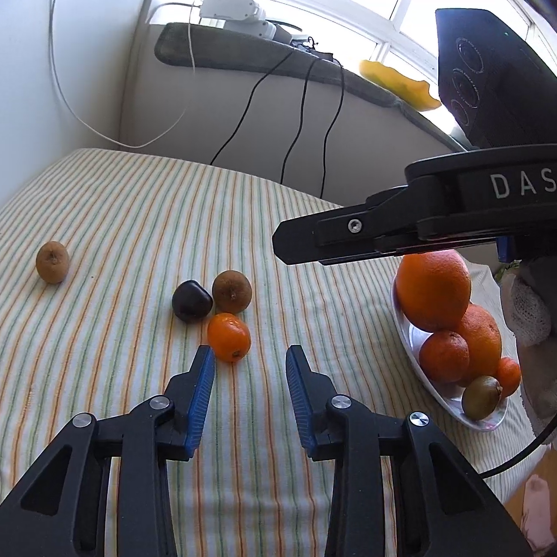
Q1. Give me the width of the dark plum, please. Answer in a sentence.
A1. The estimated width of the dark plum is 0.9 inches.

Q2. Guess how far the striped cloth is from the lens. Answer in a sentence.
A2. The depth at the striped cloth is 4.3 inches.

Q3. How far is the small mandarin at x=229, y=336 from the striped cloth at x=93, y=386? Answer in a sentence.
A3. From the small mandarin to the striped cloth it is 3.1 inches.

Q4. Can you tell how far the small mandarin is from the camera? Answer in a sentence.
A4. The distance between the lens and the small mandarin is 5.4 inches.

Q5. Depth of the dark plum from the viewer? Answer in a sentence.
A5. Looking through the camera, the dark plum is about 5.8 inches away.

